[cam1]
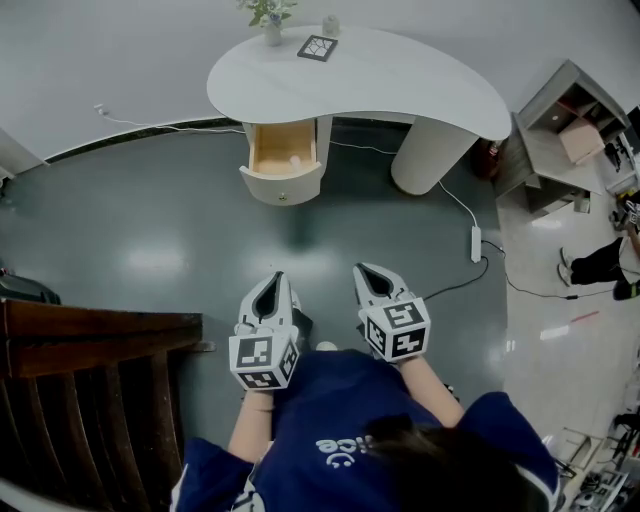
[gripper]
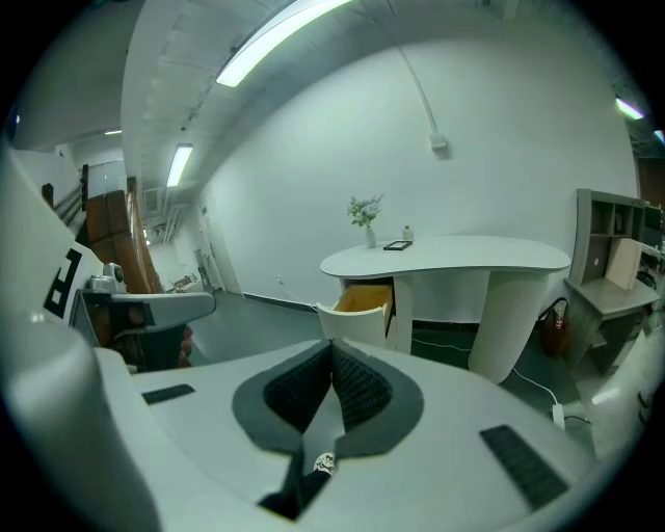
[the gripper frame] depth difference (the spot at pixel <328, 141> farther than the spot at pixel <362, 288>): 25.4 cm
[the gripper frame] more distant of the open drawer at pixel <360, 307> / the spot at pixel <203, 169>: the spot at pixel <203, 169>
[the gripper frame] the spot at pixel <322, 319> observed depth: 56.7 cm
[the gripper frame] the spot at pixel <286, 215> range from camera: 151.4 cm
